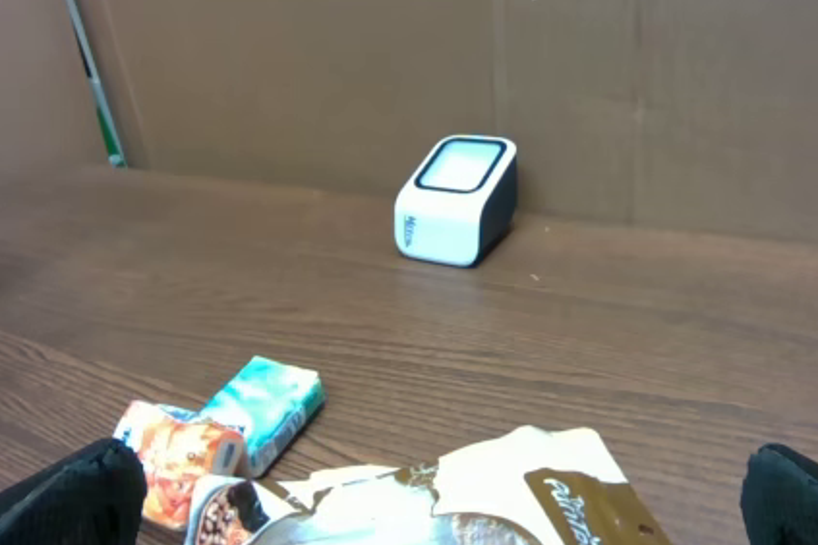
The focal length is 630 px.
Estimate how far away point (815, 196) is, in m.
0.547
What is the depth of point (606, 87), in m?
0.594
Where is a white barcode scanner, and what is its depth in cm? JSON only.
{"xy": [455, 209], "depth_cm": 55.9}
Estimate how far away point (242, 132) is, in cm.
85.3
